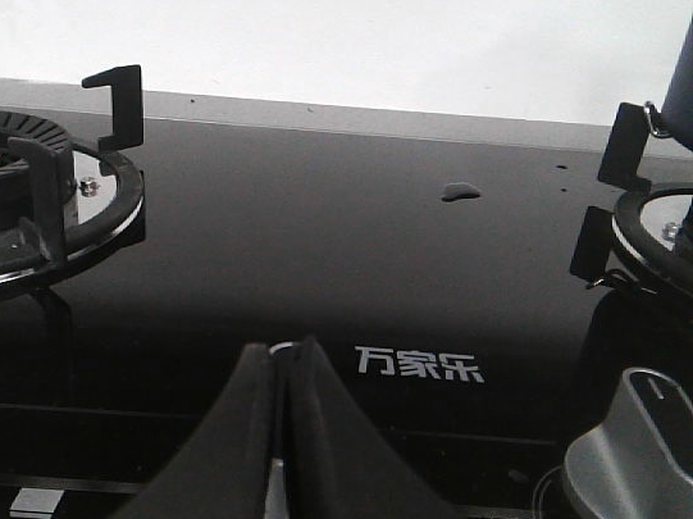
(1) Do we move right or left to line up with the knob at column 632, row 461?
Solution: From what I can see, right.
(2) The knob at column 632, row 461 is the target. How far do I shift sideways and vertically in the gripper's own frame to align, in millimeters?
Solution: It's 98 mm right and 56 mm down in the gripper's frame.
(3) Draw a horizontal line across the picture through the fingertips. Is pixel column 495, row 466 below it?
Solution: Yes.
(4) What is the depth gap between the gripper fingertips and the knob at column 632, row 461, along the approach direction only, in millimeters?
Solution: Around 43 mm forward.
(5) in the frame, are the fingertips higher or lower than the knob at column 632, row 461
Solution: In the frame, the fingertips appear higher than the knob at column 632, row 461.
